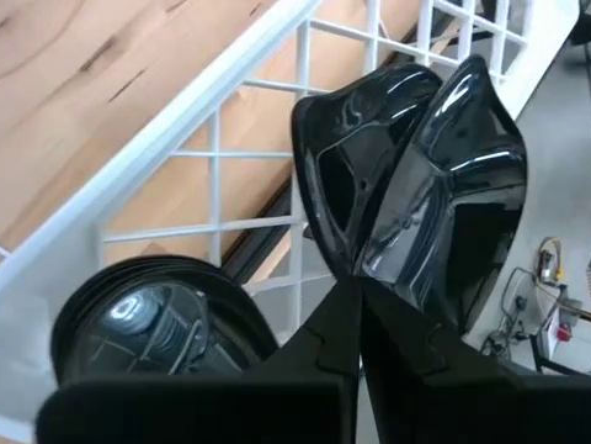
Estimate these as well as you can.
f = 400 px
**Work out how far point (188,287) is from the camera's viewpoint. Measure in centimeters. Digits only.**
10.8

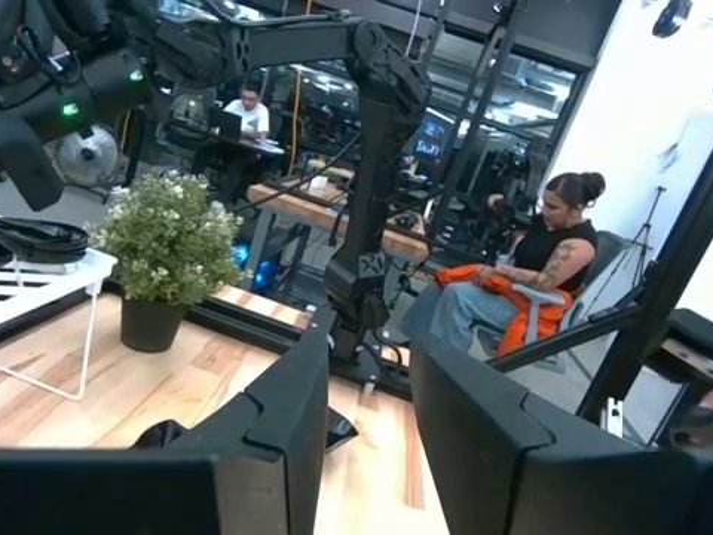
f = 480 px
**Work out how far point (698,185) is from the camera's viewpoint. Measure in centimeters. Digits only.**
56.9

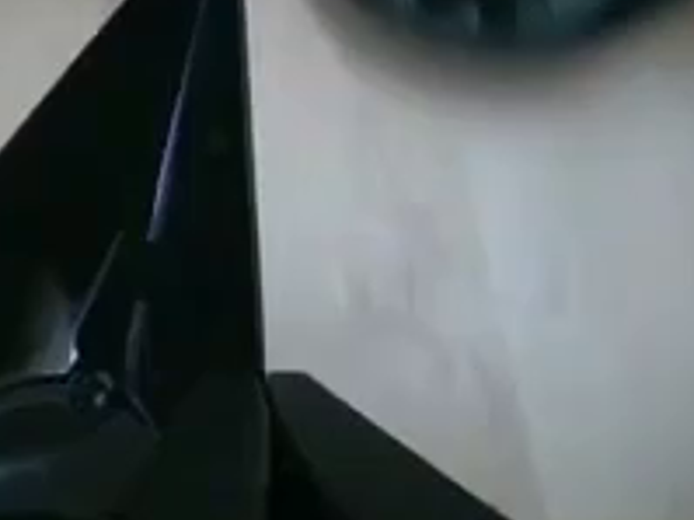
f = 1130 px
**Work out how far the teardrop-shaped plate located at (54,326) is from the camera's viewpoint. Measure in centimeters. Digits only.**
12.0

